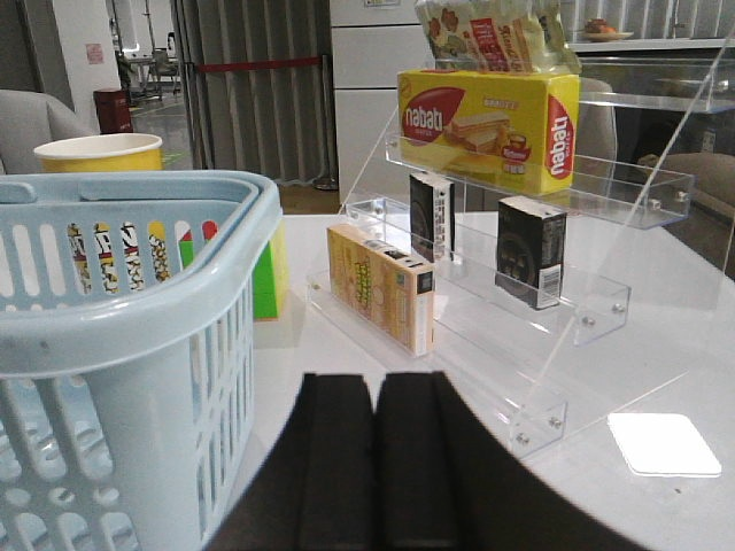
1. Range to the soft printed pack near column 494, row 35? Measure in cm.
49.2
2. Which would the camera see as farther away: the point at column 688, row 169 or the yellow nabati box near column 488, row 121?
yellow nabati box near column 488, row 121
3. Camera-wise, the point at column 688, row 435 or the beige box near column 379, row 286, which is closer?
point at column 688, row 435
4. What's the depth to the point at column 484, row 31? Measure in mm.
498
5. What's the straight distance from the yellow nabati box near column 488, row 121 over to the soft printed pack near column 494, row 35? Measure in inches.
3.1
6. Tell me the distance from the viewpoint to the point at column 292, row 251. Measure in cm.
76.2
